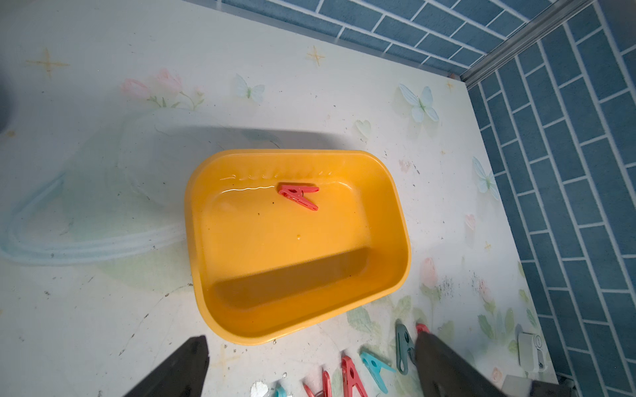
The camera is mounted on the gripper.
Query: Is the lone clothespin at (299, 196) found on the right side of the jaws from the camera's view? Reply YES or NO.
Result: NO
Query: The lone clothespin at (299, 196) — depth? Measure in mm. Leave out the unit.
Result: 290
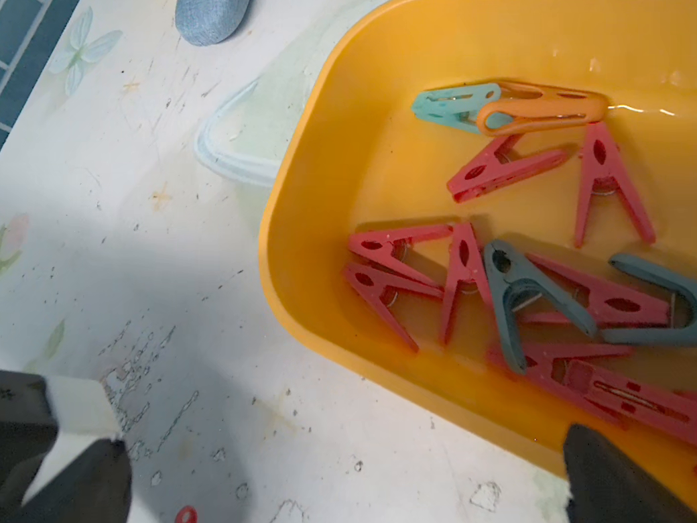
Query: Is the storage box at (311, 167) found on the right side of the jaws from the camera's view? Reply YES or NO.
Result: NO
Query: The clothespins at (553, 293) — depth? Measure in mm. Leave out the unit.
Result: 193
